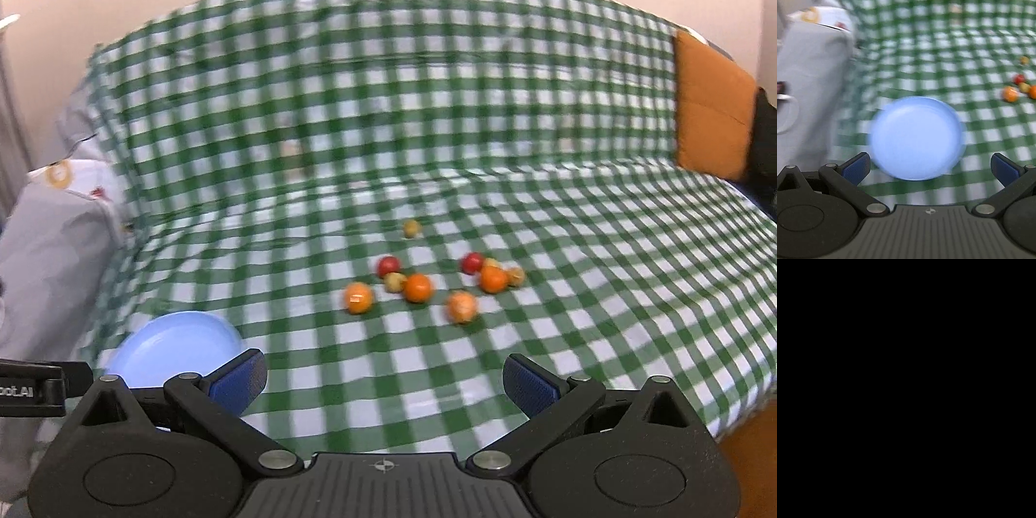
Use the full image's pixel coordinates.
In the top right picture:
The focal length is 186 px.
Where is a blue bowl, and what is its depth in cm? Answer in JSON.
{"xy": [916, 137], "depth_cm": 39.5}
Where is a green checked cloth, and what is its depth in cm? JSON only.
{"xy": [962, 18], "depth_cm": 61.3}
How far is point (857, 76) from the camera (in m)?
0.493
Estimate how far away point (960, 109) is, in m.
0.442
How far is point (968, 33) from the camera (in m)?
0.618
